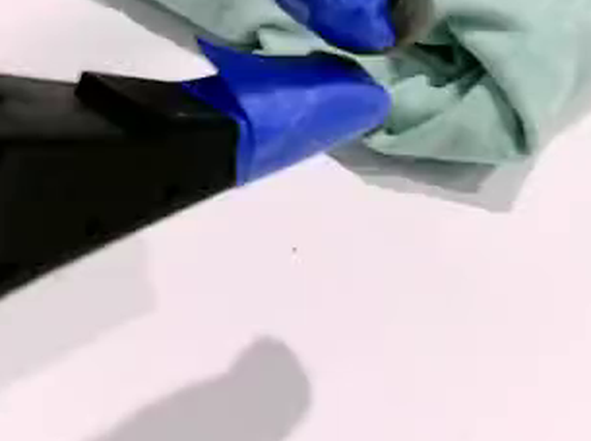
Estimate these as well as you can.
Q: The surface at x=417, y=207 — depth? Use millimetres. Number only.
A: 182
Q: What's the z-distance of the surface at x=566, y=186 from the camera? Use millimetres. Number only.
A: 183
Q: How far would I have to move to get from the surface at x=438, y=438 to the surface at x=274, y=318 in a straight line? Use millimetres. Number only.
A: 39
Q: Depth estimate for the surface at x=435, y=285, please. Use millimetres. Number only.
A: 169
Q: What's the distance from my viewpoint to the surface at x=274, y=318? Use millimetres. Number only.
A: 167
